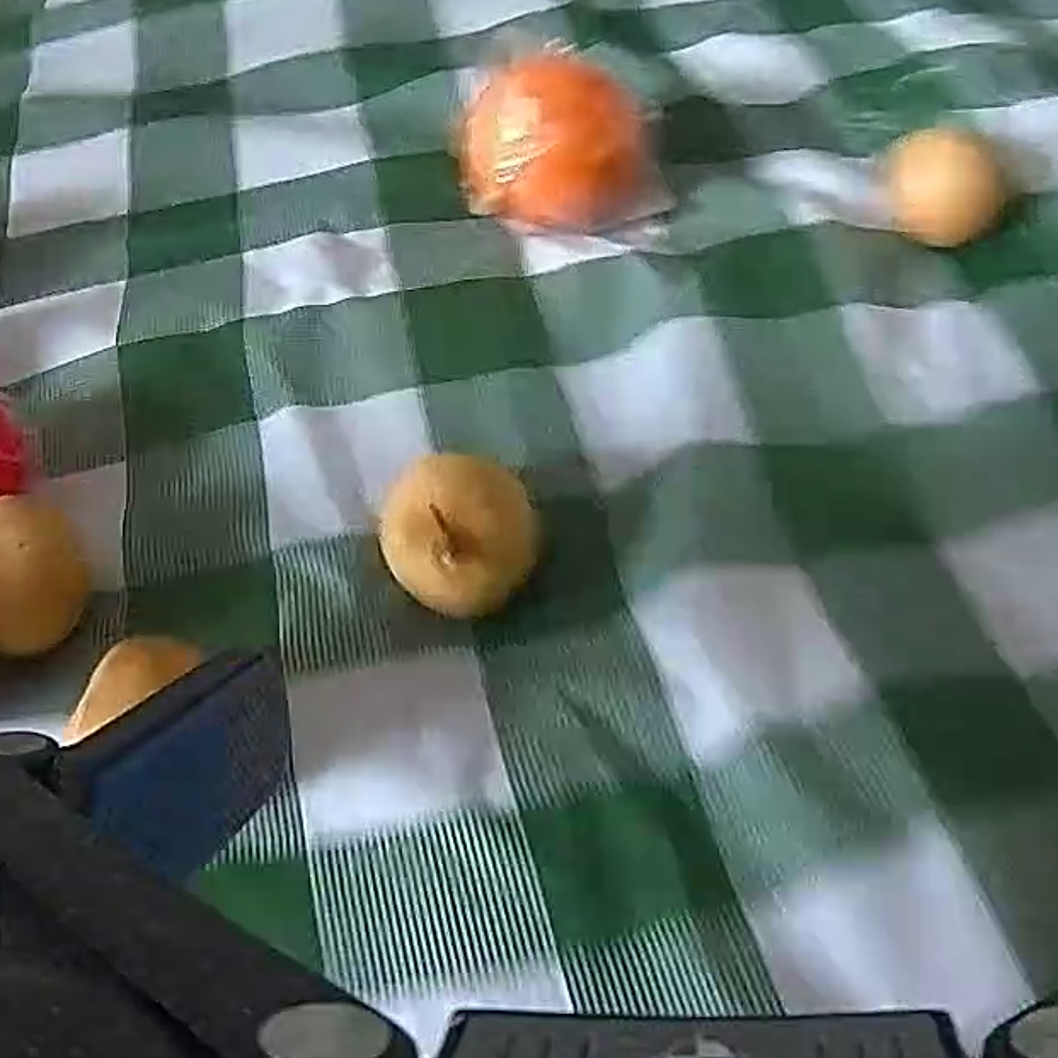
Once the picture is rotated 180 degrees, which would have the smaller top-origin y pixel value, the yellow fruit at pixel (459,535) or the wrapped orange fruit at pixel (551,143)? -> The yellow fruit
Cutting away the image from the top down, is the yellow fruit at pixel (459,535) gone before the wrapped orange fruit at pixel (551,143)? -> No
